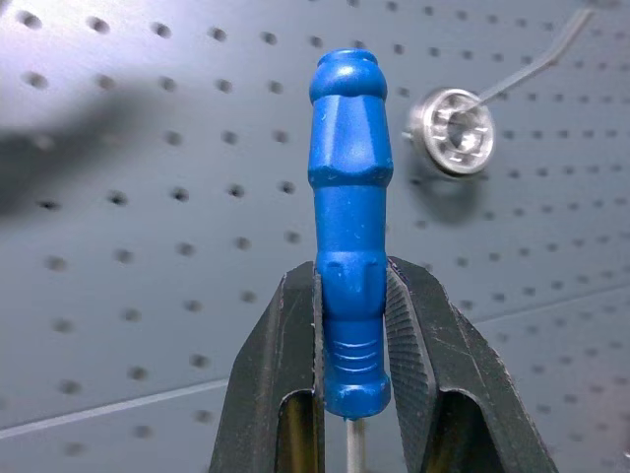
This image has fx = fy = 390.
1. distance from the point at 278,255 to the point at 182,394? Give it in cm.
roughly 8.1 centimetres
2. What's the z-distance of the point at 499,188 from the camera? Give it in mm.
roughly 250 millimetres
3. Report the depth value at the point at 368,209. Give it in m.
roughly 0.092 metres
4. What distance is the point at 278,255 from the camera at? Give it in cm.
roughly 20.1 centimetres
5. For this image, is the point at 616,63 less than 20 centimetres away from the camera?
no
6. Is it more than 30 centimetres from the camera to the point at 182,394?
no
